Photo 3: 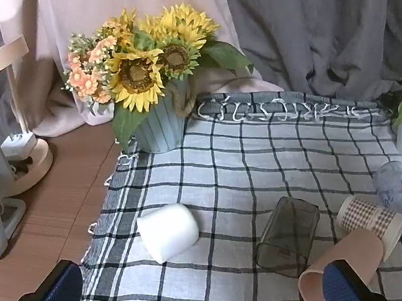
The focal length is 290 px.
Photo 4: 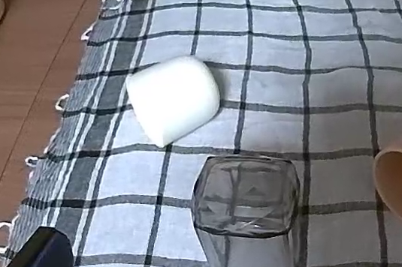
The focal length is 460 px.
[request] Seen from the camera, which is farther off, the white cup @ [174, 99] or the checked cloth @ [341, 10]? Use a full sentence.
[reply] Of the pair the white cup @ [174, 99] and the checked cloth @ [341, 10], the one farther out is the checked cloth.
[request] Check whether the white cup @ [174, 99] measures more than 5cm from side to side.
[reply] yep
